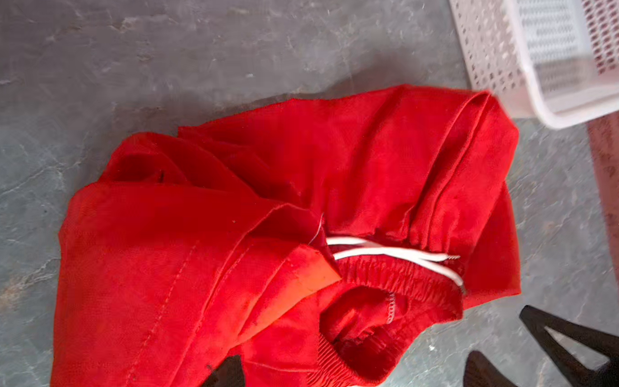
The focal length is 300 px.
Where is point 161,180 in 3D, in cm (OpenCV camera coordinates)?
(-9.0, -0.8, 20.7)

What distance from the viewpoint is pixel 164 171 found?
0.687 feet

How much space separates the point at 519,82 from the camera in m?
0.282

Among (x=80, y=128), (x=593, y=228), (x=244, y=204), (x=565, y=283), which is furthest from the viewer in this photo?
(x=593, y=228)

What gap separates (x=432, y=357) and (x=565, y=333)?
0.158 meters

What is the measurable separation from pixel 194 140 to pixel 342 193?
132mm

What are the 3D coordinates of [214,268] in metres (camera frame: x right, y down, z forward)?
(-0.045, 0.034, 0.157)

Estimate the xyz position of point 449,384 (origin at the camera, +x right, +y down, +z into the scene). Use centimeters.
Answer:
(16.4, 20.8, 33.3)

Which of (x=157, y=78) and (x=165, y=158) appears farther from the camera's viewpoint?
(x=157, y=78)

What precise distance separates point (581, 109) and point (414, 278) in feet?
0.811

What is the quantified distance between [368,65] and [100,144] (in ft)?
0.856

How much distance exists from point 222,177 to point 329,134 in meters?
0.117

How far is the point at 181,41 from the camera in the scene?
11.43 inches

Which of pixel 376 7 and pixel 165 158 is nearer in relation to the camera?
pixel 165 158

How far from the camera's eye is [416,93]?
0.267 m

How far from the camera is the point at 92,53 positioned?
272mm

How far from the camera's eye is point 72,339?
171mm

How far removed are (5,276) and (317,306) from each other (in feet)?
0.716

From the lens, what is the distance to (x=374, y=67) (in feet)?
1.122

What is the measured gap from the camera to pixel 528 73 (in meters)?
0.266

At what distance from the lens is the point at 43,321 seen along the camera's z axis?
9.77 inches

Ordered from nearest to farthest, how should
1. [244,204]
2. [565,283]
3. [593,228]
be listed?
[244,204]
[565,283]
[593,228]

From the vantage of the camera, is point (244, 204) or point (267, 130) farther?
point (267, 130)
